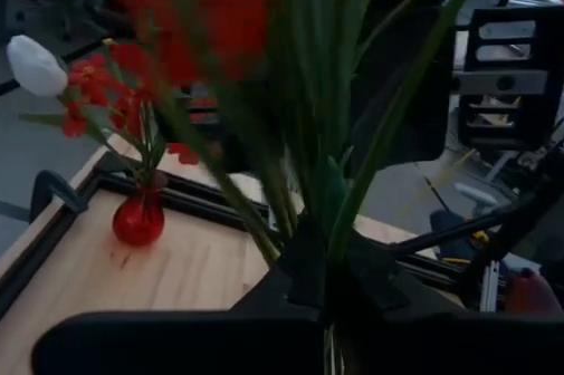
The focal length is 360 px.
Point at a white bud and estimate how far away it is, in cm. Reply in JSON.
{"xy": [39, 65], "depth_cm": 27.3}
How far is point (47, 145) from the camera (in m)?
1.947
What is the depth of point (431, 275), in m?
0.770
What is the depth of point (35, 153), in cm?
185.5
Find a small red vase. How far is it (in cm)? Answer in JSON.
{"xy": [141, 215], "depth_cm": 49.6}
